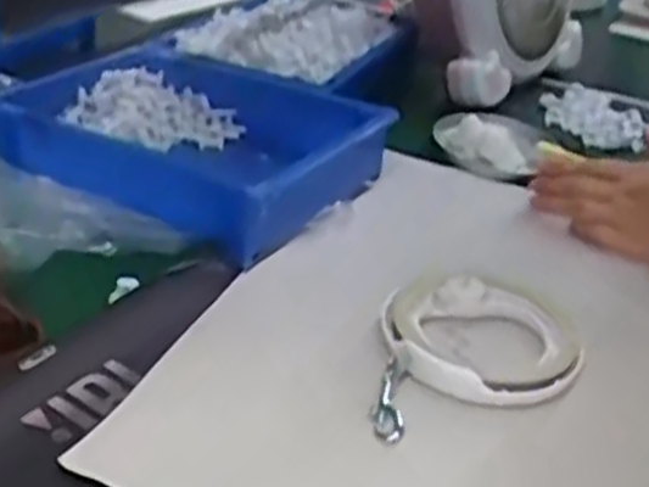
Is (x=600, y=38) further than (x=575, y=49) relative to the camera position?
Yes

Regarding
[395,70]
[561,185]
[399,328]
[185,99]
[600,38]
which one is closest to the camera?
[399,328]

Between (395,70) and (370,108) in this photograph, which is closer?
(370,108)

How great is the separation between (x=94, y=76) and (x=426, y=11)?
373 mm

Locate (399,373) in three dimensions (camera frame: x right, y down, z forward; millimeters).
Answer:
(48, 83, 589)

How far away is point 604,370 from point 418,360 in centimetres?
22.0

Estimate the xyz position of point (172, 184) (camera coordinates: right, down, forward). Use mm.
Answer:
(-119, -46, 713)

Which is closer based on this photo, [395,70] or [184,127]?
[184,127]

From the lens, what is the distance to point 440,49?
99.0cm

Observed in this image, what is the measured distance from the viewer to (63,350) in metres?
0.59

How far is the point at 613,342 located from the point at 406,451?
0.959ft

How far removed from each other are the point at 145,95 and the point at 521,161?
36.3 centimetres

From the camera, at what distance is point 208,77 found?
860 millimetres

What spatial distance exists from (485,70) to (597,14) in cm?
47.6

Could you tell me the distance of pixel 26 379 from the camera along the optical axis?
551mm

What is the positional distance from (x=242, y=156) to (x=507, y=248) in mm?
246

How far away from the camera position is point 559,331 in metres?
0.63

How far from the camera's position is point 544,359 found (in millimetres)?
600

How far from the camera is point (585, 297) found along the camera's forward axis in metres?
0.78

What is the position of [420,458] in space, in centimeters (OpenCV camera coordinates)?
(5.5, 12.4, 53.1)

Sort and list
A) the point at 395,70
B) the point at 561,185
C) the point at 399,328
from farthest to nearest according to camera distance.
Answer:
the point at 395,70
the point at 561,185
the point at 399,328

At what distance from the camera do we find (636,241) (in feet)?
2.43

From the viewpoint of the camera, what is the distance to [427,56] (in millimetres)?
1014
